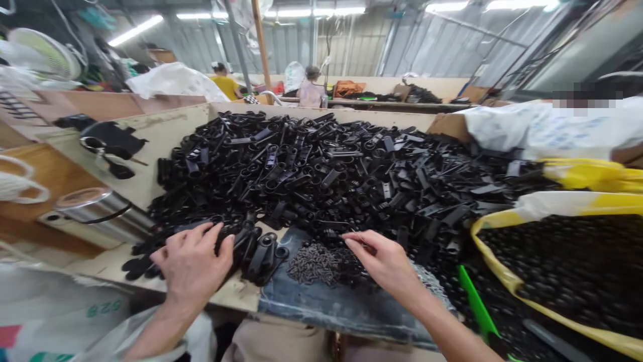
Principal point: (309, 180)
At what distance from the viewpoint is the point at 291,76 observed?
2307 millimetres

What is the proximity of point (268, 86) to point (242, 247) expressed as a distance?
3.543ft

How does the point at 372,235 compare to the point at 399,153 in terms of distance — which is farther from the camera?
the point at 399,153

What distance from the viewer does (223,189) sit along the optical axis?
19.01 inches

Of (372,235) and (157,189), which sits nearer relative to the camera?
(372,235)

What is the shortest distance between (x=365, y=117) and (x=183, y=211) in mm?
654

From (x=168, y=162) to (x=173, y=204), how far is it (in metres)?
0.155

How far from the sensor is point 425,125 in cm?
50.3

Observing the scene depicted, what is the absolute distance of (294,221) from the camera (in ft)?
1.391

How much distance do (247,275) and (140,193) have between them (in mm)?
392

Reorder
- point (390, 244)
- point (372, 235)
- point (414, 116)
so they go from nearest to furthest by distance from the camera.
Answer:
point (390, 244) → point (372, 235) → point (414, 116)

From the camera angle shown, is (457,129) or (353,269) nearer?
(353,269)

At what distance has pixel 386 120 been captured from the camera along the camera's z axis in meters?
0.512

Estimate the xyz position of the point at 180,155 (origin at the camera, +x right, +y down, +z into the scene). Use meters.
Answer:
(-0.372, -0.094, 0.456)

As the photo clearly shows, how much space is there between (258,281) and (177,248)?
0.536 ft

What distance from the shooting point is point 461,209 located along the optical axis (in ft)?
1.110

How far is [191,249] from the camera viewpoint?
25.0 cm

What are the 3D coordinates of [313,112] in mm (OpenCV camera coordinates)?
(12, -293, 518)

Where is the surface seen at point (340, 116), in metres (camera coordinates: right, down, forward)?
(0.100, -0.272, 0.516)

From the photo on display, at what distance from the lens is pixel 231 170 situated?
1.499ft

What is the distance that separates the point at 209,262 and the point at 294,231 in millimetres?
207

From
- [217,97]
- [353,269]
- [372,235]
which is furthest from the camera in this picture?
[217,97]

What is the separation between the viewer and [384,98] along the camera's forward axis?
2.286 meters
